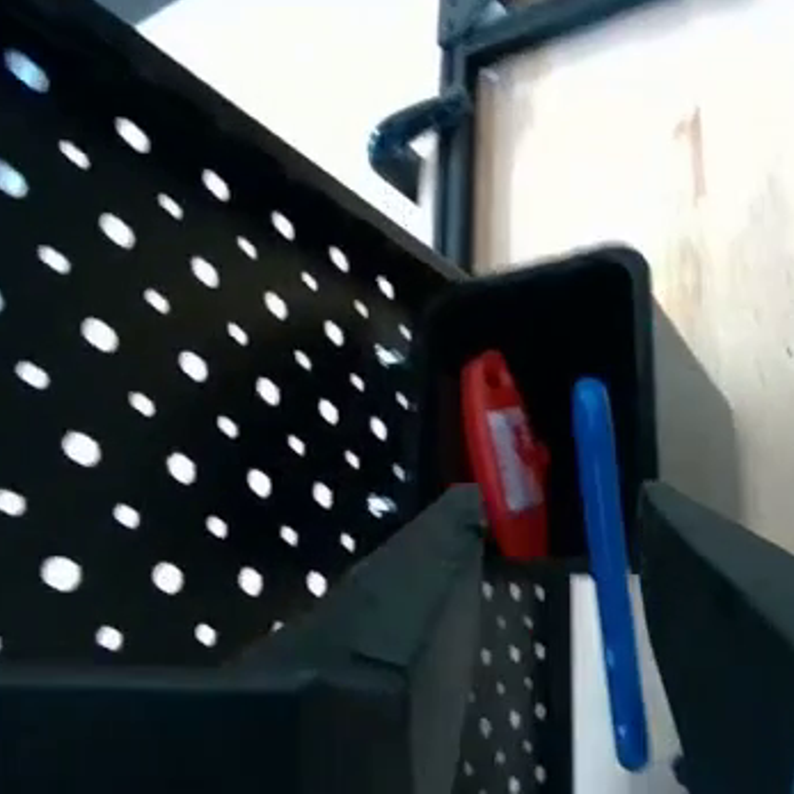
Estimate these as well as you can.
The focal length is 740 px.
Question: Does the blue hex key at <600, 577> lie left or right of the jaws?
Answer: Right

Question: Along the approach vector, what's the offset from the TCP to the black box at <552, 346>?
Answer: 13.9 centimetres

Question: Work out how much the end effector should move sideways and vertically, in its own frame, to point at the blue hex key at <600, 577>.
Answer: 1.3 centimetres right; 4.8 centimetres down

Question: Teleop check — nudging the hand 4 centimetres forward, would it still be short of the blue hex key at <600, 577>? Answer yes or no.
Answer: Yes

